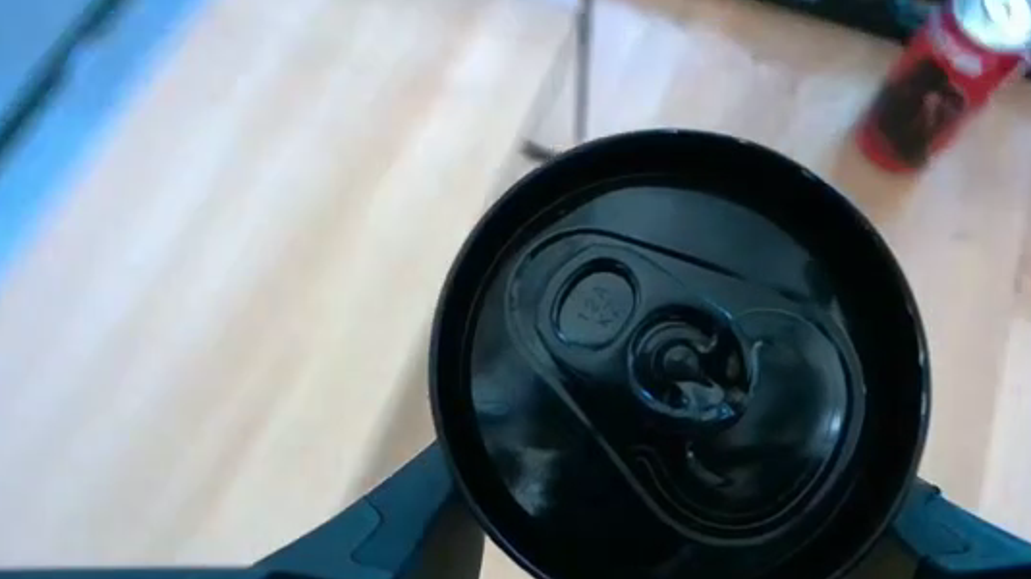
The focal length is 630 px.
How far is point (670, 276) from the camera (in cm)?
7.7
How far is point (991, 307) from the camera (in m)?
0.429
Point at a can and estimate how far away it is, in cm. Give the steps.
Pixel: (974, 49)
Edge pixels: (913, 38), (984, 103)
Size in pixels = √((984 - 913)² + (103 - 38)²) = 96 px
Real size ≈ 5.9 cm
Distance = focal length × real size / size in pixels = 630 × 5.9 / 96 = 38.7 cm
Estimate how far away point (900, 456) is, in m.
0.070
